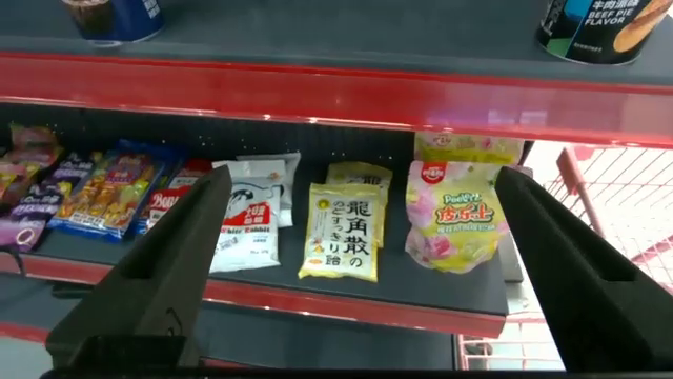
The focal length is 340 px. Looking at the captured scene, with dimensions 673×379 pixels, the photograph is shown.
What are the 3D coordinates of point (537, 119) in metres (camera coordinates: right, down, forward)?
(0.144, -0.049, 0.235)

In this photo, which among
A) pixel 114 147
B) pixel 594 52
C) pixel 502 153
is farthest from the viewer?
pixel 114 147

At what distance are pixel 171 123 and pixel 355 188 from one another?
0.432 m

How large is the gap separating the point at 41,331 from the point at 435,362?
3.525ft

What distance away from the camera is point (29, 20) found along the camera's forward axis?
308 mm

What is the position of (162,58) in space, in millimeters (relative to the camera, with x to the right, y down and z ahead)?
(-126, -99, 257)

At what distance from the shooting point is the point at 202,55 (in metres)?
0.254

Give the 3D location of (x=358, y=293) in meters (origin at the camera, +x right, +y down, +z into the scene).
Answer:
(0.046, 0.170, 0.566)

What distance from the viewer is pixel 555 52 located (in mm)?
234

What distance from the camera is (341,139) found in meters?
0.708

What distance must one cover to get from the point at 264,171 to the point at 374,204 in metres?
0.224

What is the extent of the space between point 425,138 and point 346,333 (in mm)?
603

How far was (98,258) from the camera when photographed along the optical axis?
62.9 cm

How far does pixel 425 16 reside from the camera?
0.280m

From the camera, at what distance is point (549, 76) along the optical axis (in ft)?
0.735

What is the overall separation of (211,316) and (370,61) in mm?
922

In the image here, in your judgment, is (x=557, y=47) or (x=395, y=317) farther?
(x=395, y=317)

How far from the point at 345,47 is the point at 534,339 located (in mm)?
1007

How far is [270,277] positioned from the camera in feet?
1.935

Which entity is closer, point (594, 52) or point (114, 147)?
point (594, 52)

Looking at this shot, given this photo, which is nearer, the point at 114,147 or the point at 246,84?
the point at 246,84

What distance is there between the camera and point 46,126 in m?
0.828

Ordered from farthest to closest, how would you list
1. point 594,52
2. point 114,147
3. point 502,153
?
point 114,147 > point 502,153 > point 594,52
